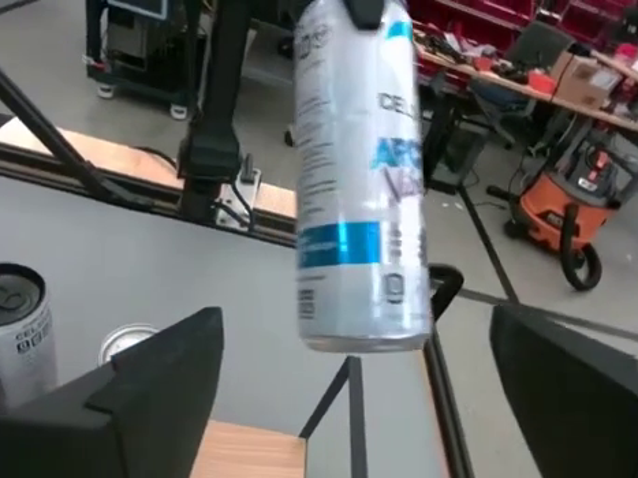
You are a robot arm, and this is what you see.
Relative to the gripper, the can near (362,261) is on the right.
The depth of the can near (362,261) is 7.6 inches.
